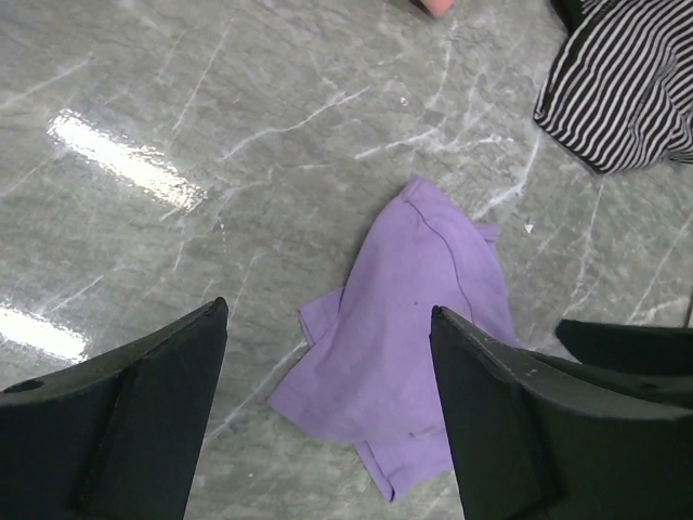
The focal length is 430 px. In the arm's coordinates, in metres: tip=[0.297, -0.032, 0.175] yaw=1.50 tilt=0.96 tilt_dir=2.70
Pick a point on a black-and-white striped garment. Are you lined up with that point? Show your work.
Black-and-white striped garment: at (614, 103)
Spot straight below the gripper: (231, 284)
Gap right in the image: about 0.372 m
Gap up in the image: about 0.179 m
Image right, in the arm's axes = (cos(yaw), sin(yaw)) = (cos(1.50), sin(1.50)) = (0.071, 0.997)
Image up, in the arm's axes = (-sin(yaw), cos(yaw)) = (-0.997, 0.071)
Move = gap right * image right + gap up * image up = 0.372 * (0.071, 0.997) + 0.179 * (-0.997, 0.071) = (-0.152, 0.384) m
Goal = tip + move = (0.297, -0.032) + (-0.152, 0.384) = (0.145, 0.352) m
Distance to move = sqrt((-0.152)^2 + 0.384^2) = 0.413 m
Lined up (within 0.02 m)? 0.413 >= 0.02, so no
